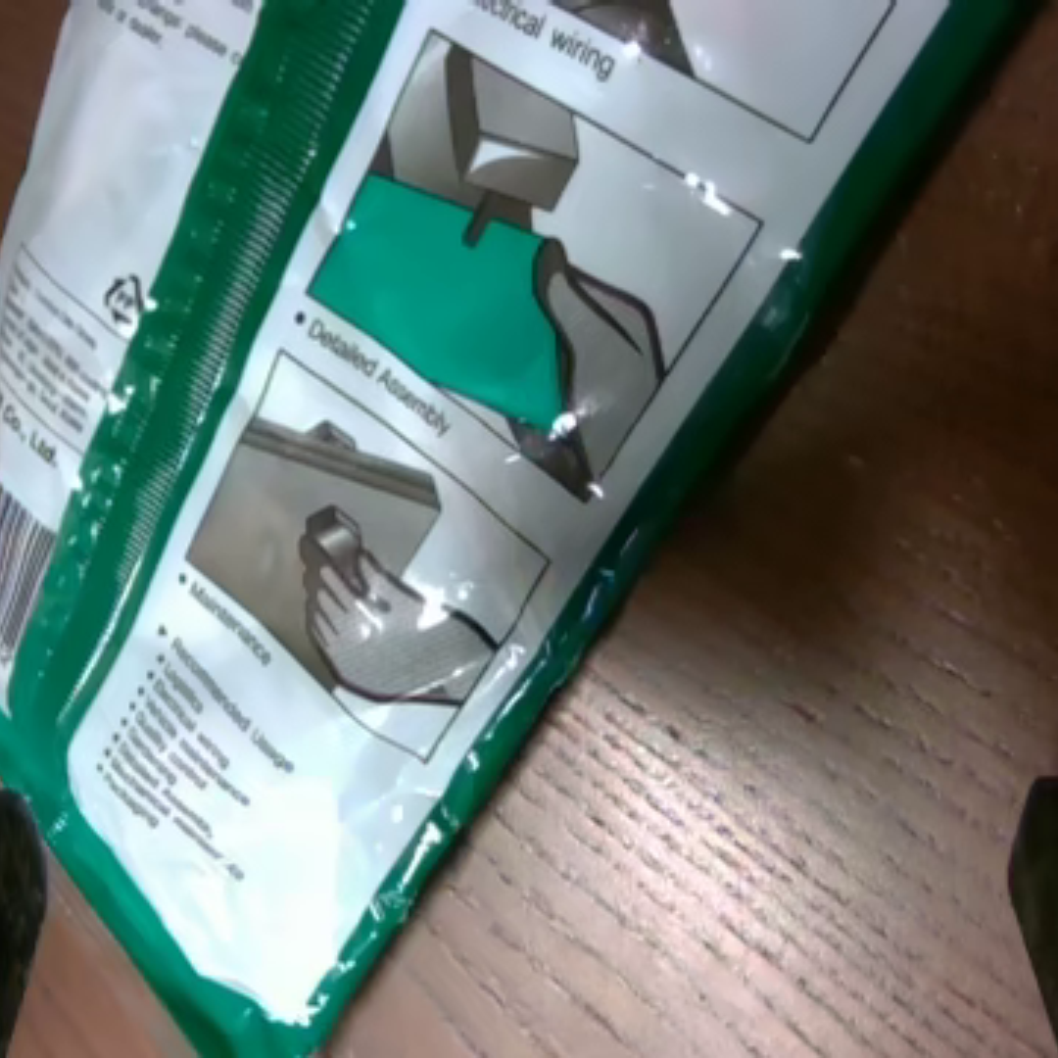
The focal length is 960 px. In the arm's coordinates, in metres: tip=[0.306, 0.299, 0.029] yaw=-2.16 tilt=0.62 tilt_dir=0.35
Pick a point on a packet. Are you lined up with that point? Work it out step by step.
Packet: at (433, 239)
Going straight down, the gripper lands at: (660, 763)
Offset right in the image: about -0.026 m
Offset up in the image: about 0.070 m
Image right, in the arm's axes = (cos(yaw), sin(yaw)) = (cos(-2.16), sin(-2.16)) = (-0.556, -0.831)
Image up, in the arm's axes = (-sin(yaw), cos(yaw)) = (0.831, -0.556)
Move = offset right * image right + offset up * image up = -0.026 * (-0.556, -0.831) + 0.070 * (0.831, -0.556) = (0.073, -0.017) m
New position = tip + move = (0.306, 0.299) + (0.073, -0.017) = (0.379, 0.282) m
Distance to move = sqrt(0.073^2 + (-0.017)^2) = 0.075 m
Lined up (within 0.02 m)? 0.075 >= 0.02, so no
